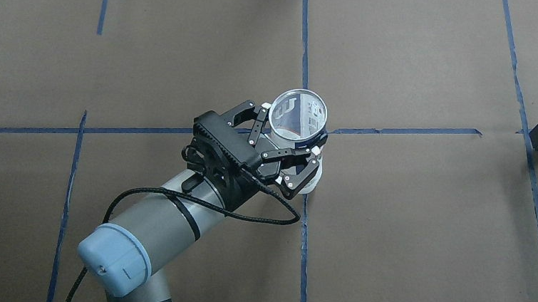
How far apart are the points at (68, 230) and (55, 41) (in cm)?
39.4
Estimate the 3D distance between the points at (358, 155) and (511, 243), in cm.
29.7
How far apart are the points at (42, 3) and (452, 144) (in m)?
0.844
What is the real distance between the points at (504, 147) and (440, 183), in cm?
14.0
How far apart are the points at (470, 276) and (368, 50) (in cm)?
46.2
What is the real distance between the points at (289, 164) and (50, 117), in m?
0.517
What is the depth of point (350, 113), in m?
0.909
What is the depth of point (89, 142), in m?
0.887
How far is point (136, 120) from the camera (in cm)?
89.8
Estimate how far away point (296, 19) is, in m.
0.982
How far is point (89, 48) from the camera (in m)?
0.957
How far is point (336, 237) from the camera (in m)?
0.829
